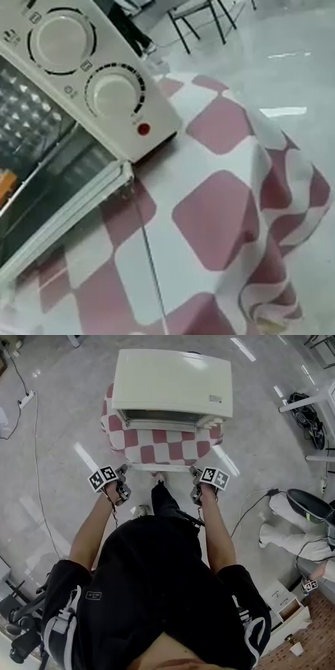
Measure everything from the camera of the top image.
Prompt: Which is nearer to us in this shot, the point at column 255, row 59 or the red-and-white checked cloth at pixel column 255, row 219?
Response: the red-and-white checked cloth at pixel column 255, row 219

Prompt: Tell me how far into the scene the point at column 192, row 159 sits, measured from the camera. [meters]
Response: 0.241 m

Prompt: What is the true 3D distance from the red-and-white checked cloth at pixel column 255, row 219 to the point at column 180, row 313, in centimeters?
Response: 9.4 cm

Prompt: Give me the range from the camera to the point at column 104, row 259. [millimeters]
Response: 218 mm

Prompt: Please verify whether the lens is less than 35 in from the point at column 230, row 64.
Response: no

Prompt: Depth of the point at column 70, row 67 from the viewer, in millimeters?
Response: 182 mm

